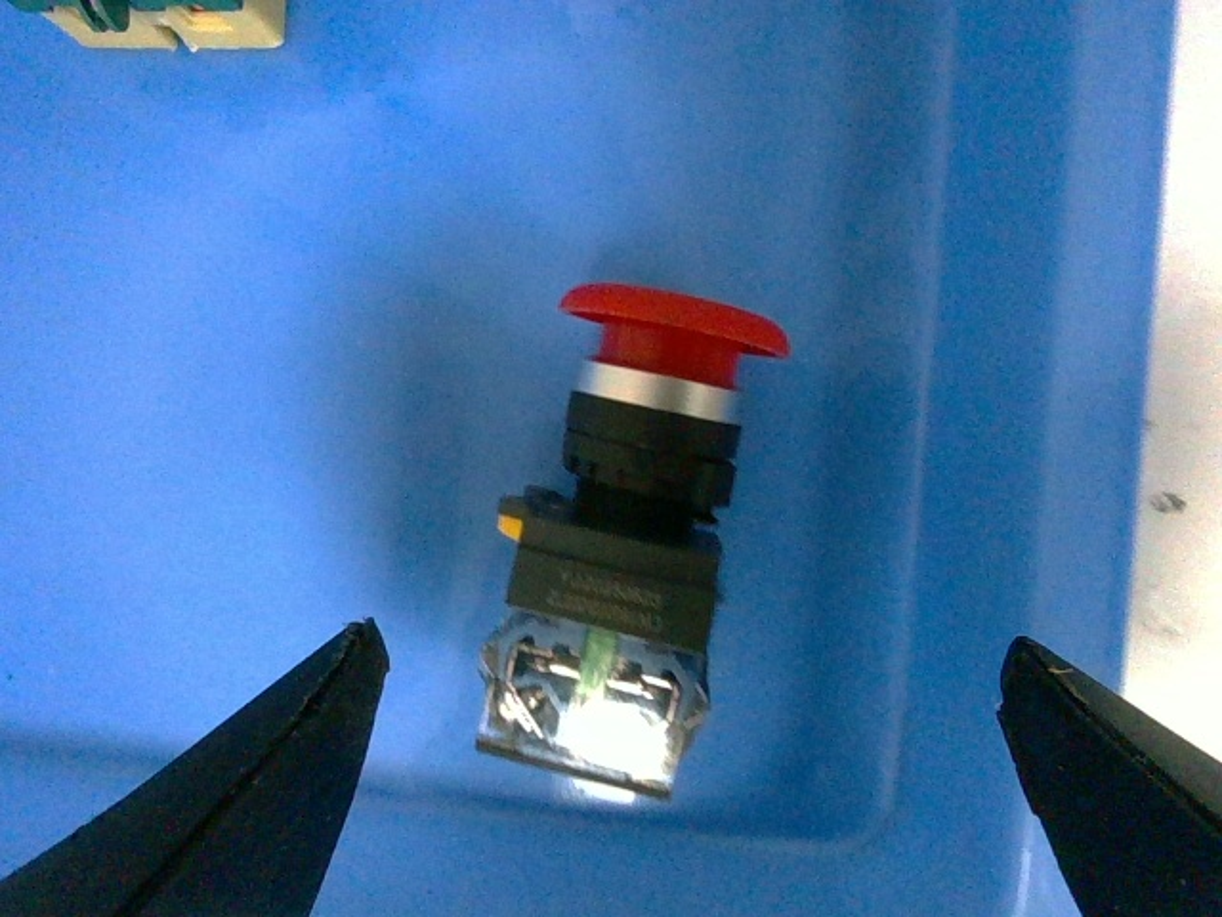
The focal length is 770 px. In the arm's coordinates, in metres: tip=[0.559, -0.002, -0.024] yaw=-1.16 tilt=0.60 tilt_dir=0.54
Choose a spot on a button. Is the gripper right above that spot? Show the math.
Button: pixel (619, 556)
Going straight down, the gripper lands at: (675, 616)
Gap right in the image ~ -0.009 m
Gap up in the image ~ 0.009 m
Image right, in the arm's axes = (cos(yaw), sin(yaw)) = (cos(-1.16), sin(-1.16)) = (0.399, -0.917)
Image up, in the arm's axes = (-sin(yaw), cos(yaw)) = (0.917, 0.399)
Move = gap right * image right + gap up * image up = -0.009 * (0.399, -0.917) + 0.009 * (0.917, 0.399) = (0.005, 0.012) m
Target = tip + move = (0.559, -0.002) + (0.005, 0.012) = (0.564, 0.010) m
Length of the move = sqrt(0.005**2 + 0.012**2) = 0.013 m
Lined up (within 0.02 m)? 0.013 < 0.02, so yes
